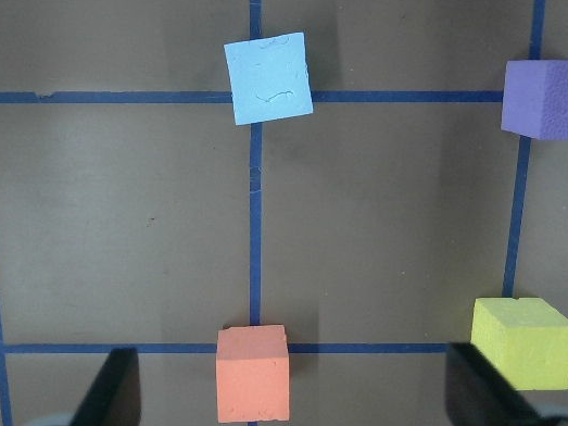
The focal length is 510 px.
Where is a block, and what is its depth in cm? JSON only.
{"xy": [251, 353], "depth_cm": 42.6}
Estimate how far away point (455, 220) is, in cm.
45.6
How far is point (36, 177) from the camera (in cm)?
44.8
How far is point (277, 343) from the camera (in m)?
0.44
